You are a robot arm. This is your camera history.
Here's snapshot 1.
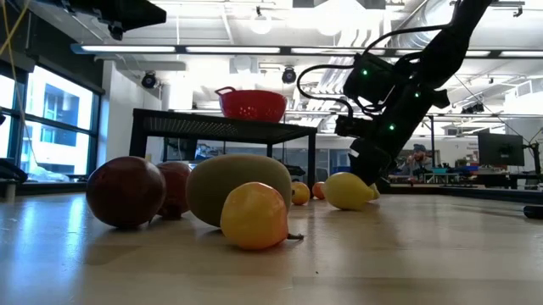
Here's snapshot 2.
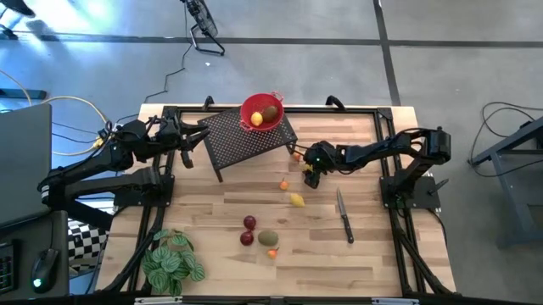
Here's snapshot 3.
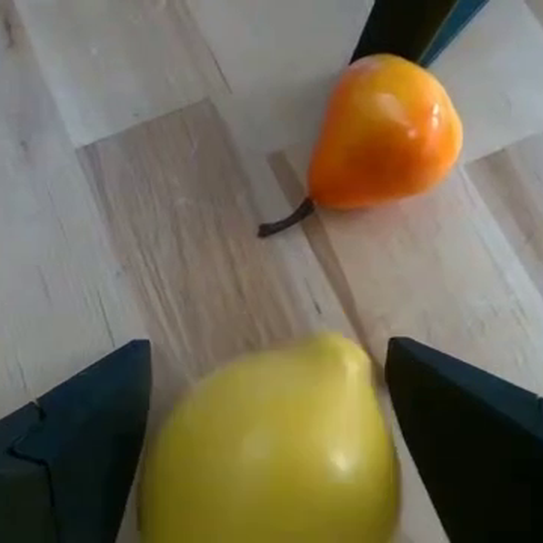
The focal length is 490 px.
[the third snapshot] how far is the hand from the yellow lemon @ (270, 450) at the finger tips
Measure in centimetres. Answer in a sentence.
The gap between the jaw tips and the yellow lemon @ (270, 450) is about 3.0 centimetres.
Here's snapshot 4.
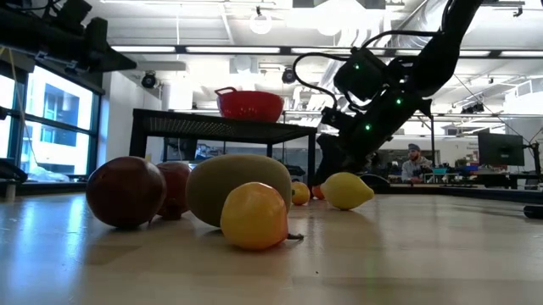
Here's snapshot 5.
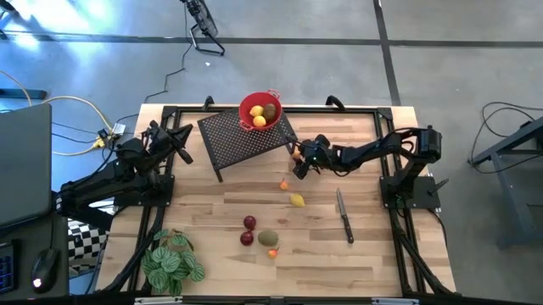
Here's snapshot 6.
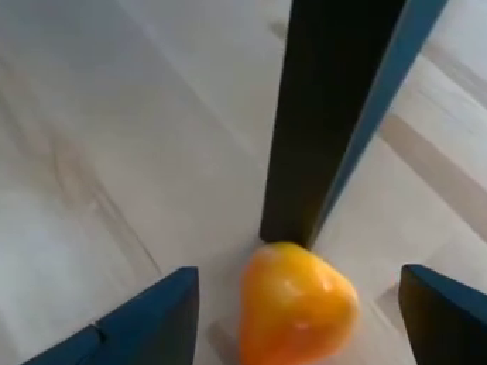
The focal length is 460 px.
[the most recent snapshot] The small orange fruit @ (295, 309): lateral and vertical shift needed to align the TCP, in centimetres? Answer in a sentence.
In the plane at right angles to the fingers, the tool must move to align with the small orange fruit @ (295, 309) by 0.3 centimetres to the left and 0.7 centimetres down.
